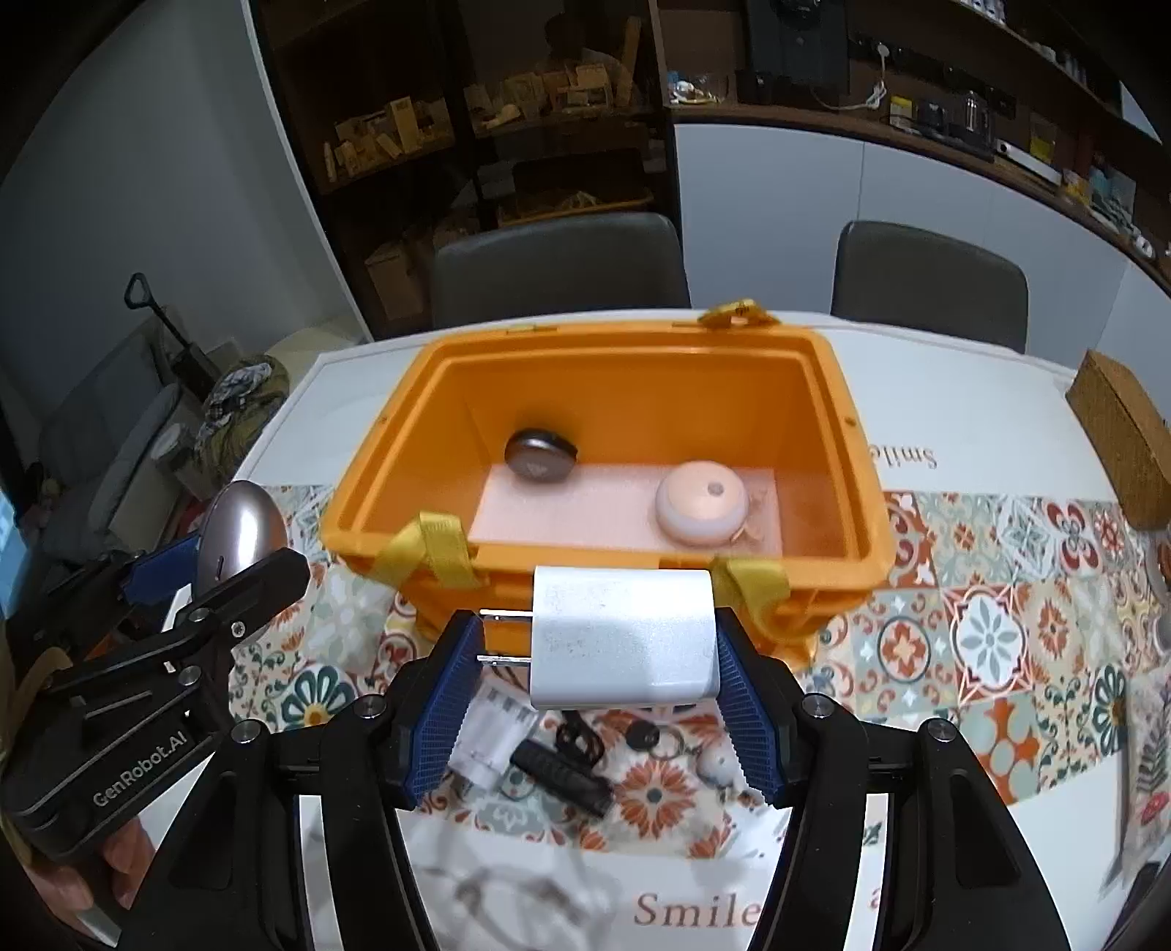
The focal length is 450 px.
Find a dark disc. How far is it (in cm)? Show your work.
Location: (542, 454)
Edge pixels: (505, 450), (575, 464)
Apparent size = sqrt((575 - 505)**2 + (464 - 450)**2) = 71 px
True size ~ 5.8 cm
Depth = focal length * true size / apparent size = 450 * 5.8 / 71 = 36.8 cm
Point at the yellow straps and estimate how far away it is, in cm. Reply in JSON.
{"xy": [436, 549], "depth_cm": 19.5}
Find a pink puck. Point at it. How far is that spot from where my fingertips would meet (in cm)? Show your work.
Where the fingertips would meet: at (596, 629), depth ~ 12.9 cm
Pink puck: at (703, 505), depth ~ 32.0 cm
Ahead = object depth - fingertip depth = 32.0 - 12.9 = 19.1 cm
Right of the fingertips ~ 7.9 cm
Down from the fingertips ~ -3.6 cm
Total distance = sqrt(ahead**2 + right**2 + down**2) = sqrt(19.1**2 + 7.9**2 + (-3.6)**2) = 21.0 cm
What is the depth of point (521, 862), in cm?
22.6
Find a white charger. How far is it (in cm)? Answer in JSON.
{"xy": [623, 637], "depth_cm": 10.4}
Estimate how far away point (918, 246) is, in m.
0.432
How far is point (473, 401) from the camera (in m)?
0.356
